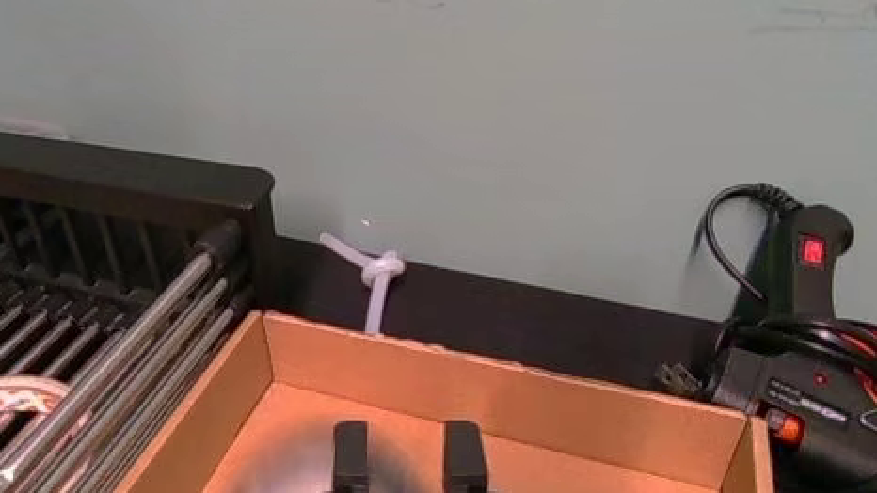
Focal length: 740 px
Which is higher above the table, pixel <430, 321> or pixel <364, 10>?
pixel <364, 10>
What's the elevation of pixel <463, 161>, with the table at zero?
6.2 cm
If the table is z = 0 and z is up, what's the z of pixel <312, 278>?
0.0 cm
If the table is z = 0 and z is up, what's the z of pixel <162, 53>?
10.0 cm
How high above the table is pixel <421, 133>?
7.4 cm
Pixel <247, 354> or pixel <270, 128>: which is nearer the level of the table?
pixel <247, 354>
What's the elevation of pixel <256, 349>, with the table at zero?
2.2 cm
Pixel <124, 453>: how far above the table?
3.4 cm
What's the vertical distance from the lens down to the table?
23.0 cm
